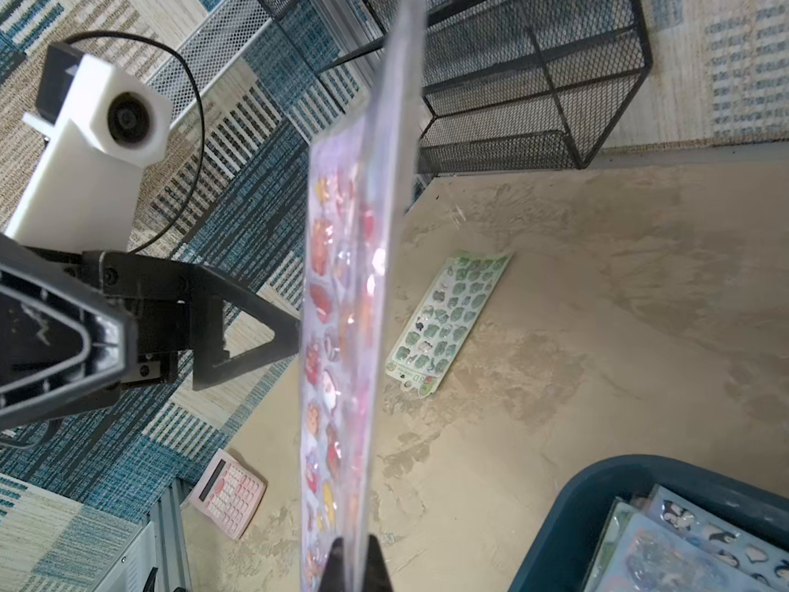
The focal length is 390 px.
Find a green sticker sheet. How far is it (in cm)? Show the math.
Location: (448, 319)
Opposite edges: (405, 386), (481, 254)
Span in the image = sqrt((481 - 405)^2 + (386 - 254)^2) = 152 px
Actual span: about 19.2 cm
Distance = focal length * actual span / span in the image = 390 * 19.2 / 152 = 49.3 cm
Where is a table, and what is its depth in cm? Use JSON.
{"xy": [640, 296], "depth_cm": 34.4}
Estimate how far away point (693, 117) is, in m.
0.40
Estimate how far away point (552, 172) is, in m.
0.51
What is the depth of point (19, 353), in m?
0.13
